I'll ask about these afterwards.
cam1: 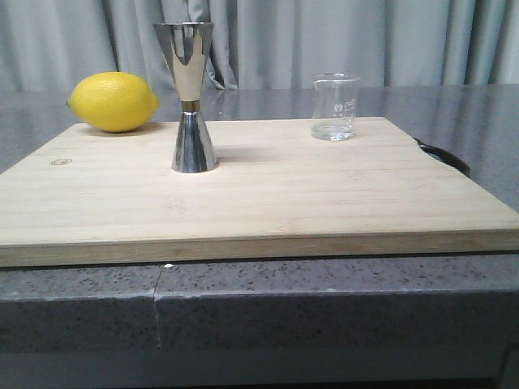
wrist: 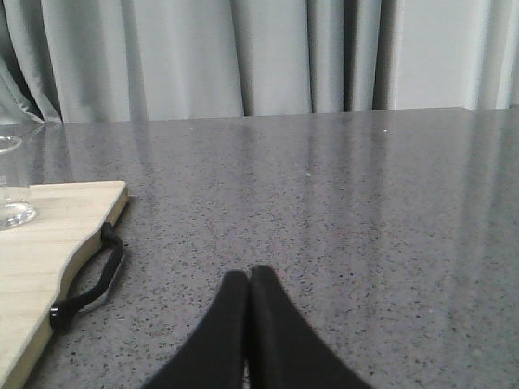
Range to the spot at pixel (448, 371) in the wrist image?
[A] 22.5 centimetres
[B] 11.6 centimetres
[A] 22.5 centimetres
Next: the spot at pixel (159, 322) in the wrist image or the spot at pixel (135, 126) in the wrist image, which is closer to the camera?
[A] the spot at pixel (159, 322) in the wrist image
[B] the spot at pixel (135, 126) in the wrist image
[A] the spot at pixel (159, 322) in the wrist image
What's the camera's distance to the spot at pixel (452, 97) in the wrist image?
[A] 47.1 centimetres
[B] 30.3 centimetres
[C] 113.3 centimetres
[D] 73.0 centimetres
[D] 73.0 centimetres
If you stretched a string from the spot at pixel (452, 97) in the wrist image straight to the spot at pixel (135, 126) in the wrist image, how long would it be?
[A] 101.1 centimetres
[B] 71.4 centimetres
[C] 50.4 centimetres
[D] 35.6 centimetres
[C] 50.4 centimetres
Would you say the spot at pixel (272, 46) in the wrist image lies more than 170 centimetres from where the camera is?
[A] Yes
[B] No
[B] No
